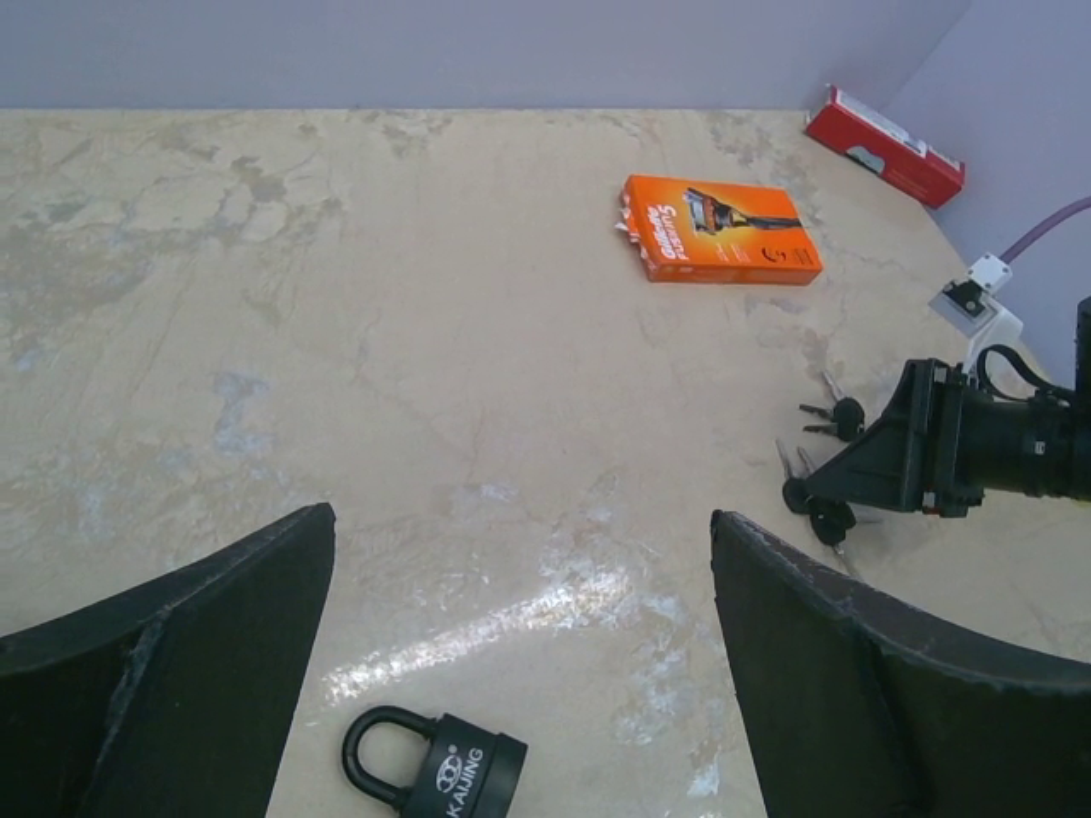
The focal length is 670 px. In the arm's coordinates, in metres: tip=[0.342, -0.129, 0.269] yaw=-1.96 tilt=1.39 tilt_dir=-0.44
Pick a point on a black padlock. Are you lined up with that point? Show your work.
Black padlock: pixel (471, 767)
Spot straight below the gripper: (404, 695)
Offset right in the picture ~ 0.034 m
Offset up in the picture ~ -0.036 m
Picture right, in the arm's axes = (cos(yaw), sin(yaw)) = (cos(-1.96), sin(-1.96)) = (-0.379, -0.925)
Picture up, in the arm's axes = (-sin(yaw), cos(yaw)) = (0.925, -0.379)
Move = offset right * picture right + offset up * picture up = 0.034 * (-0.379, -0.925) + (-0.036) * (0.925, -0.379) = (-0.046, -0.018) m
Goal = tip + move = (0.342, -0.129) + (-0.046, -0.018) = (0.296, -0.147) m
Length of the move = sqrt((-0.046)**2 + (-0.018)**2) = 0.049 m
Lined up (within 0.02 m)? 0.049 >= 0.02, so no
